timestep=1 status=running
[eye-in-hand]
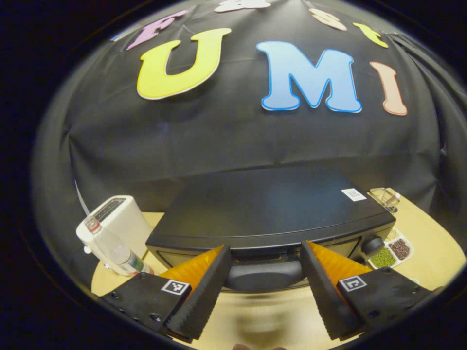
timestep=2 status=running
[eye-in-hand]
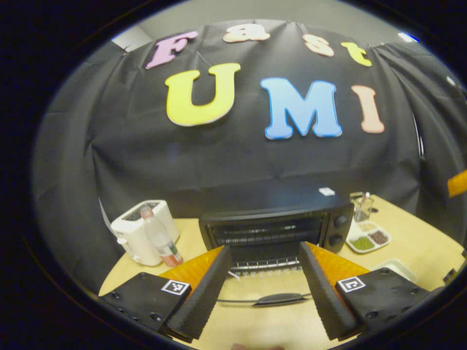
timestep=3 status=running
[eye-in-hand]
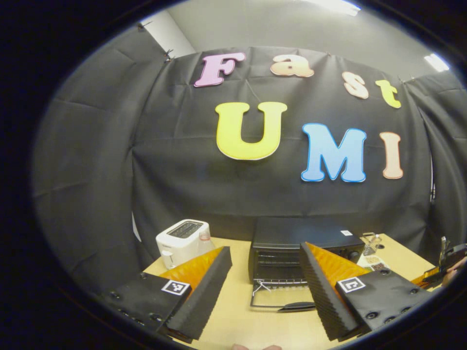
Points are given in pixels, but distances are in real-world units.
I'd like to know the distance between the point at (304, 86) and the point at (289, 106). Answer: 193mm.
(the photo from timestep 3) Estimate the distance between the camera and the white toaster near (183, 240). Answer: 461mm.
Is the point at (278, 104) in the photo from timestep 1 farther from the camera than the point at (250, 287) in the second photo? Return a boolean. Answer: True
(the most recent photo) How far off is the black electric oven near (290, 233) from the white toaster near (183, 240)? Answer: 357mm.
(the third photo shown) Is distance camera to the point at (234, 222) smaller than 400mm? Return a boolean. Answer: False
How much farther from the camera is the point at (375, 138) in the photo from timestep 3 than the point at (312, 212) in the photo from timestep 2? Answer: 299mm.
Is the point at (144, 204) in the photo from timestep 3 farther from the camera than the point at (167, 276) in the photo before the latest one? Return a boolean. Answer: True
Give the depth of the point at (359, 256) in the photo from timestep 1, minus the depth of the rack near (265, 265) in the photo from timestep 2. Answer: -177mm.
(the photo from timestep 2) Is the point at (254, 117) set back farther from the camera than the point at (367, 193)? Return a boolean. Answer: True
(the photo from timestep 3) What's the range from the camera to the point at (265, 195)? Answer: 719mm.
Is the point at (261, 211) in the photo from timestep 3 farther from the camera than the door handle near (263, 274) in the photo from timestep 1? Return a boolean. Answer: True
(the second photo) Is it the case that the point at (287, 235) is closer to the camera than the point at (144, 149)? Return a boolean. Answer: True
